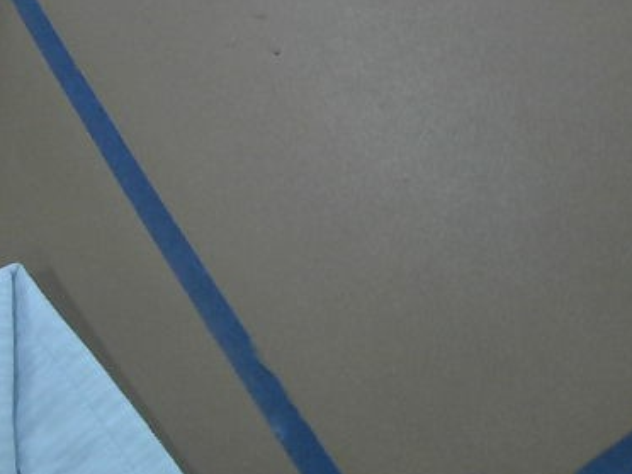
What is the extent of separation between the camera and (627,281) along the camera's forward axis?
0.240 meters

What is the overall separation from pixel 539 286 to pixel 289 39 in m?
0.137

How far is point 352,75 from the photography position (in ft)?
0.965

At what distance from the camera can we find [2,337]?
0.886 feet

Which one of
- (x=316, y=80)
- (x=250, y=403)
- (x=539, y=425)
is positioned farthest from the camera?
(x=316, y=80)

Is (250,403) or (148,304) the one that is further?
(148,304)

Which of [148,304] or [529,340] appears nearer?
[529,340]

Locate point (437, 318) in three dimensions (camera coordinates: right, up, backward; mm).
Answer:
(38, -25, -247)

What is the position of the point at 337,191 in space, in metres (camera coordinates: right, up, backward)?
(0.007, 0.016, -0.274)

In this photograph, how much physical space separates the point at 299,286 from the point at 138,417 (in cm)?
6.7

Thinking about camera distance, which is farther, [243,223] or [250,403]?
[243,223]

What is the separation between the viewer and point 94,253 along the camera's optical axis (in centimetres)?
28.4

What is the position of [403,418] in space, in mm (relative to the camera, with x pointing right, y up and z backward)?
(26, -54, -236)

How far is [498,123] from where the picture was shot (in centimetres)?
27.3

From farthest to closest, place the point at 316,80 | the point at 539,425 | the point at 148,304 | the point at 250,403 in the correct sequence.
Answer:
1. the point at 316,80
2. the point at 148,304
3. the point at 250,403
4. the point at 539,425

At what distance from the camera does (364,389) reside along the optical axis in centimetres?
24.2

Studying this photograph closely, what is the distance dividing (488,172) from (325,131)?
0.197ft

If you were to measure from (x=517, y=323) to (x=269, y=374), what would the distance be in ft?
0.256

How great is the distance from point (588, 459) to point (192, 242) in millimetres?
143

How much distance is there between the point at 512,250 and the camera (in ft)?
0.826

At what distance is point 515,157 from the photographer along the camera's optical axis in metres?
0.266

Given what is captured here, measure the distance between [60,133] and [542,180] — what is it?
0.186 meters

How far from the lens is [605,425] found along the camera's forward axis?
22.3 cm
